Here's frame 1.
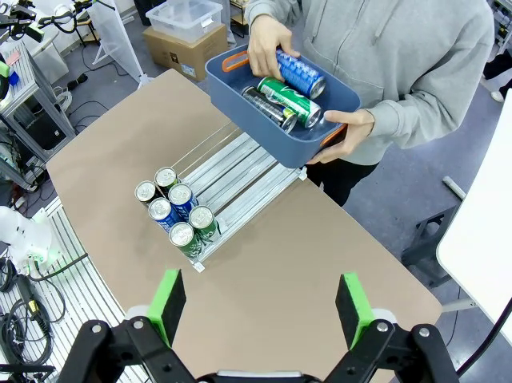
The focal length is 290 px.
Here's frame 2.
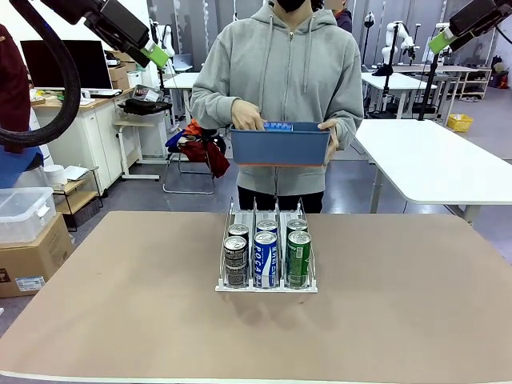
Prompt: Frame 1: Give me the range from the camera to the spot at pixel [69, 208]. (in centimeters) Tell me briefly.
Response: About 75.7 centimeters from the camera.

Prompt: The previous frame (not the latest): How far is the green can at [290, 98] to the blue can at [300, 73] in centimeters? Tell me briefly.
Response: About 5.5 centimeters apart.

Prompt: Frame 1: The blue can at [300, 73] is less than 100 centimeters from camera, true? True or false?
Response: true

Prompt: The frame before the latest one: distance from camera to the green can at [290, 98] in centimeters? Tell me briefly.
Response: Somewhere near 53.4 centimeters.

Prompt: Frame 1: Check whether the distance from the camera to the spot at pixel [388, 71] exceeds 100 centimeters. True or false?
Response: false

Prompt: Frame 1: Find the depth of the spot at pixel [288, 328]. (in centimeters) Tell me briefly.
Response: 61.7 centimeters.

